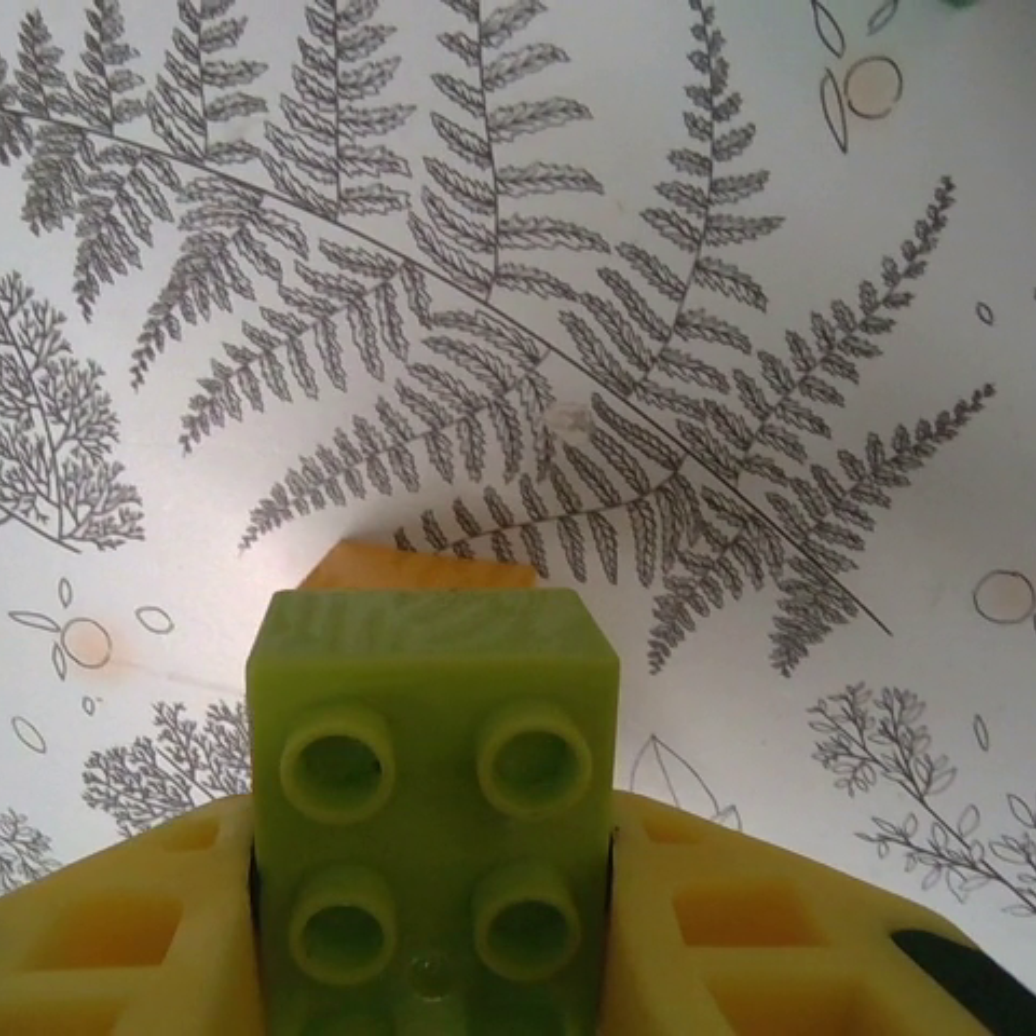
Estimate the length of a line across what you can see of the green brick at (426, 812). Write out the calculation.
Real span ≈ 3.1 cm
Edge pixels: (255, 812), (609, 812)
Apparent span = 609 - 255 = 354 px
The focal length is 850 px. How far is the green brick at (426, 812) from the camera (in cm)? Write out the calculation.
Depth = focal length · real span / apparent span = 850 · 3.1 / 354 = 7.4 cm
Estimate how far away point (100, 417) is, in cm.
13.5
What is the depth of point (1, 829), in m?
0.157
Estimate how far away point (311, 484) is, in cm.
13.2
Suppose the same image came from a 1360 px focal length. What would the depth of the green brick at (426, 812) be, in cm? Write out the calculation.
Depth = focal length · real span / apparent span = 1360 · 3.1 / 354 = 11.9 cm
